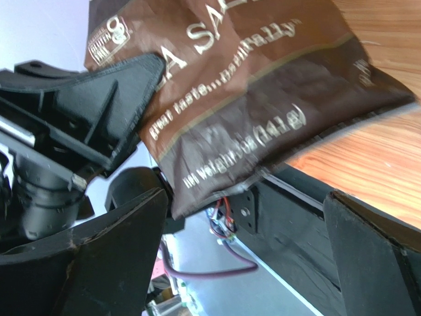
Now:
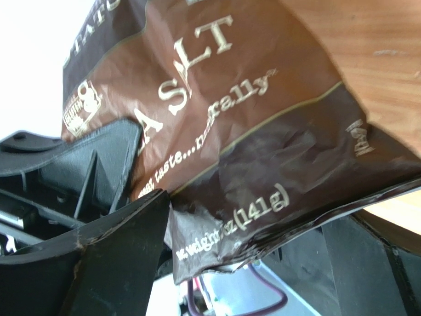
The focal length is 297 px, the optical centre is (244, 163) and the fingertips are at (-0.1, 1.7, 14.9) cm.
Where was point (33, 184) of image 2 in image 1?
[47, 107]
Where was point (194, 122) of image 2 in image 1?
[219, 60]
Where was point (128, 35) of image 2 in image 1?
out of view
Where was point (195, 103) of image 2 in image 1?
[222, 43]
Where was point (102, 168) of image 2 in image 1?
[119, 100]
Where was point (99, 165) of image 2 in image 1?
[117, 96]
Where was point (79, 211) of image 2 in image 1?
[90, 138]
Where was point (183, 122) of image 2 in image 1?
[207, 61]
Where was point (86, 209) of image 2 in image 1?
[96, 138]
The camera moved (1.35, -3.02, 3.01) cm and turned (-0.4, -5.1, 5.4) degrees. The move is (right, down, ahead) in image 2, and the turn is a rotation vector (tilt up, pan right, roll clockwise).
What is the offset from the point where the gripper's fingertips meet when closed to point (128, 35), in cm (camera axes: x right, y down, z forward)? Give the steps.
In image 1: out of view, so can't triangulate
Depth ~ 16.0 cm
Right of the camera = (x - centre x) * depth / focal length = (128 - 244) * 16.0 / 297 = -6.2 cm
Down from the camera = (y - centre y) * depth / focal length = (35 - 163) * 16.0 / 297 = -6.9 cm
Offset = (right, down, depth) - fingertips = (-6.2, -6.9, 16.0) - (-0.1, 1.7, 14.9) = (-6.1, -8.6, 1.1) cm
If I closed now, would that point be between the fingertips? no
